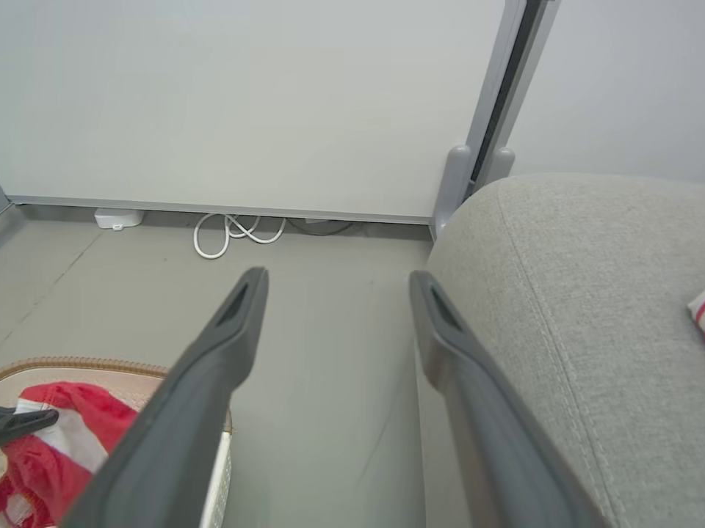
dist the wall panel near 241,111 to pixel 280,325:
15 inches
the wall panel near 241,111 camera range:
24 inches
pixel 613,368 depth:
8 inches
pixel 295,332 depth:
25 inches
